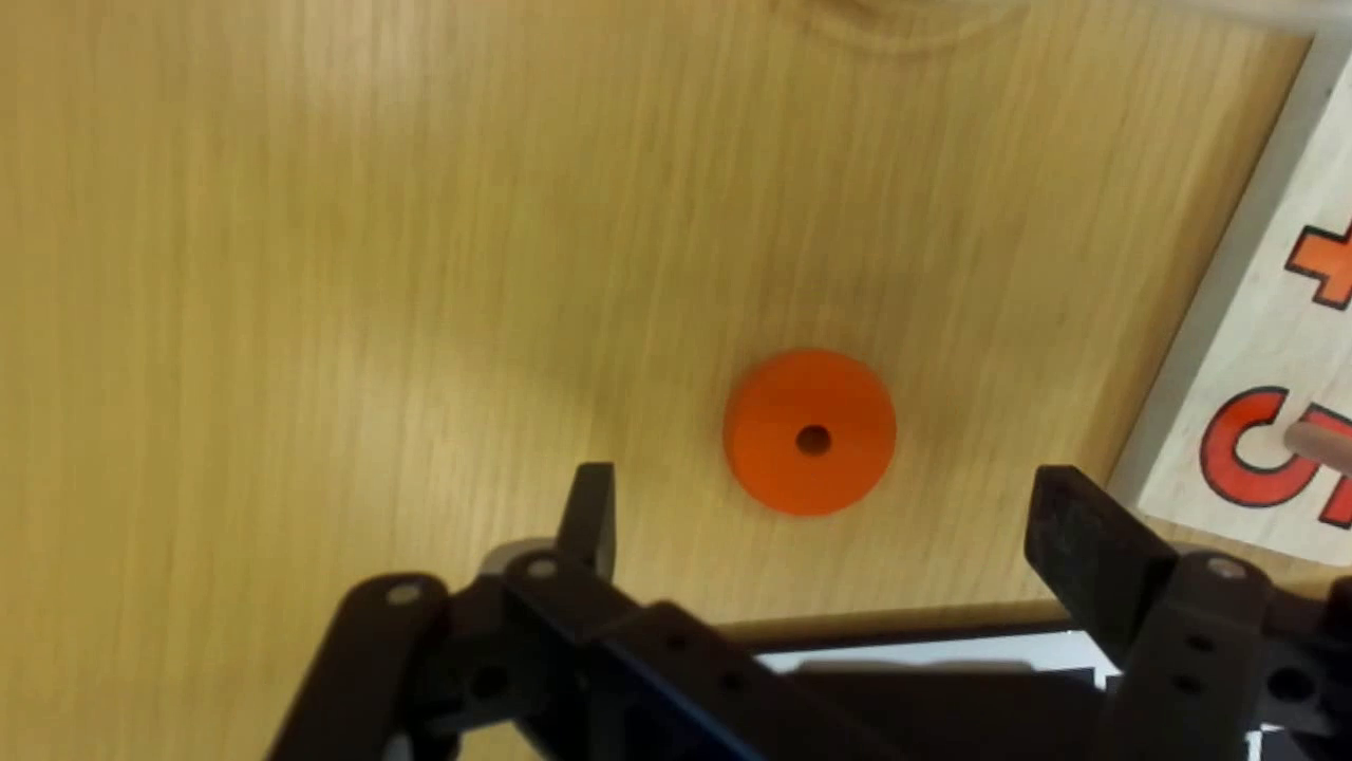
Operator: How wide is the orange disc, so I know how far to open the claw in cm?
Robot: 3.6 cm
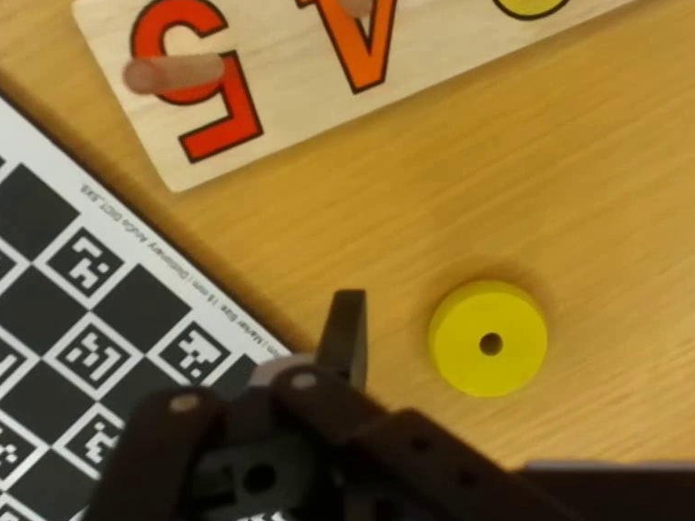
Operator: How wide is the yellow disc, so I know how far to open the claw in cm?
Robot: 3.6 cm
